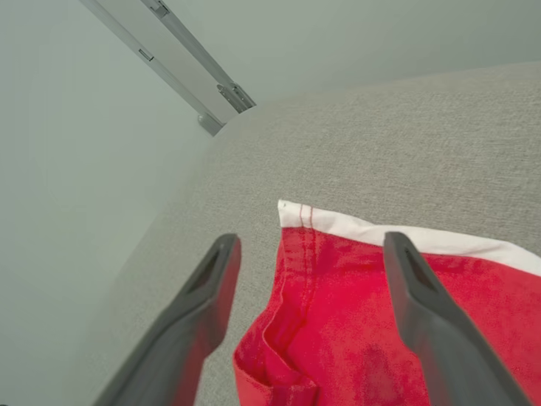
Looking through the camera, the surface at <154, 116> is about 891 mm away.
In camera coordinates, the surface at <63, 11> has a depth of 769 mm.
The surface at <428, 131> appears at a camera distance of 290 mm.
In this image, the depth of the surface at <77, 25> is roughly 787 mm.
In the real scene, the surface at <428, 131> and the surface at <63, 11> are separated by 805 mm, point to point.
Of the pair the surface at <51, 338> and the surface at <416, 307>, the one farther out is the surface at <51, 338>.
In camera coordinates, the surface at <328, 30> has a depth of 686 mm.
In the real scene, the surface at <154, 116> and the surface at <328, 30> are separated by 453 mm, point to point.
